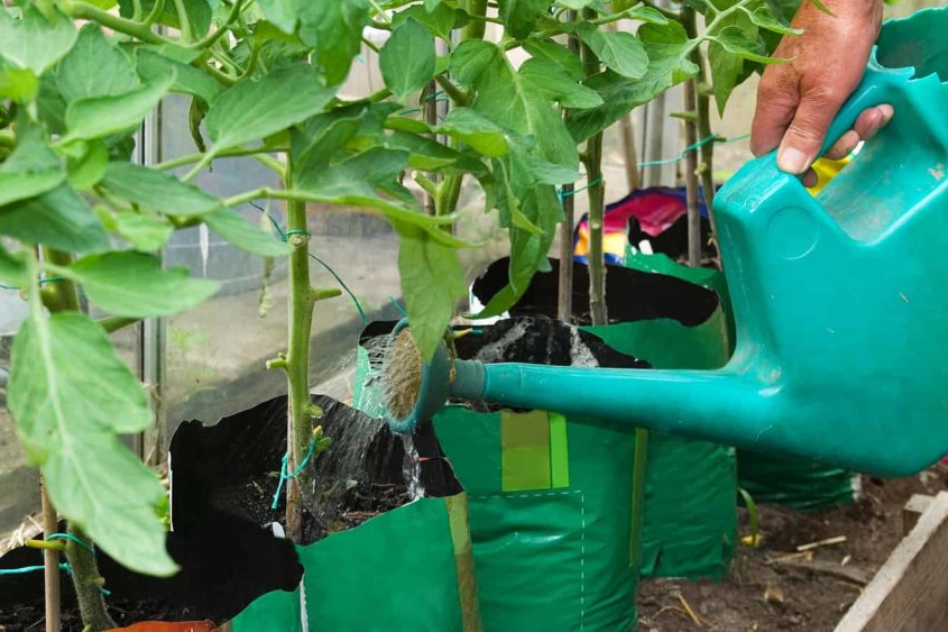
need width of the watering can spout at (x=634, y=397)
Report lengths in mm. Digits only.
46
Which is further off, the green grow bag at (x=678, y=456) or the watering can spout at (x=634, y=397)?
green grow bag
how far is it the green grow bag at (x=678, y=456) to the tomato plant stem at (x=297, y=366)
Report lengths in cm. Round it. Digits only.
61
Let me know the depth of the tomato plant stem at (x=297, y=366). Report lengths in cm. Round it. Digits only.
147
